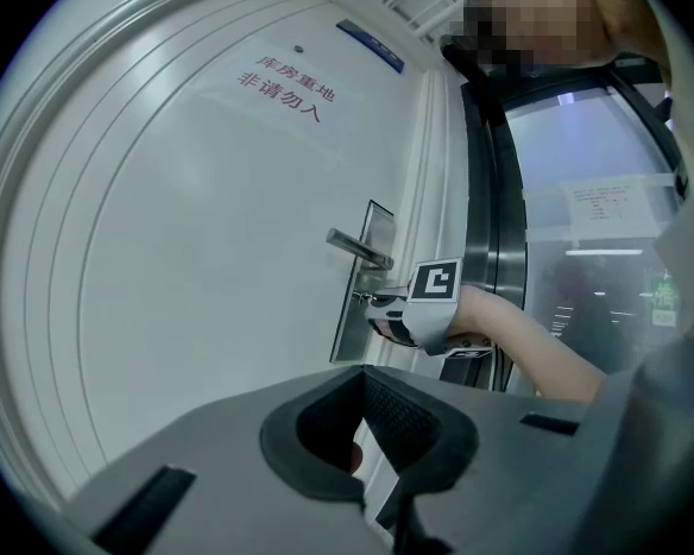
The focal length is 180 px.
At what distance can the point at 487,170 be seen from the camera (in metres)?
0.54

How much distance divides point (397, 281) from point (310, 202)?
0.23 metres

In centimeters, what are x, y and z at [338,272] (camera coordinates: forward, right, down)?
(32.5, -1.6, -0.9)

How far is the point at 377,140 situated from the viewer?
1.222ft

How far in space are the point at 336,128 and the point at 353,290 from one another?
0.34 meters

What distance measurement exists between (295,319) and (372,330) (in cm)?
16.1

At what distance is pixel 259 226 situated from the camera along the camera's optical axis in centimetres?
25.7

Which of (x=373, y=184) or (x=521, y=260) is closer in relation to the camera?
(x=373, y=184)

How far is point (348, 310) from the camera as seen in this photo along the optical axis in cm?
33.1

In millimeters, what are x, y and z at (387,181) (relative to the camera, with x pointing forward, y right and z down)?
(387, 94, -228)

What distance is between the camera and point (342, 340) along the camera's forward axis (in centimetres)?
32.5

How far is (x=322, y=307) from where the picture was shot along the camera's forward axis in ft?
1.02

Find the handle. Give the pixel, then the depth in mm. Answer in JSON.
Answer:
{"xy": [358, 247], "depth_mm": 288}

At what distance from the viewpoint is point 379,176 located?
0.37 metres

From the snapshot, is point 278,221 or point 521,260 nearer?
point 278,221

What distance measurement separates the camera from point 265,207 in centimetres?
26.0

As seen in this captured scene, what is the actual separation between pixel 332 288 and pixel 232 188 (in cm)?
23.0

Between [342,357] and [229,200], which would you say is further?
[342,357]

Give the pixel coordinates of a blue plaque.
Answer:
(372, 46)
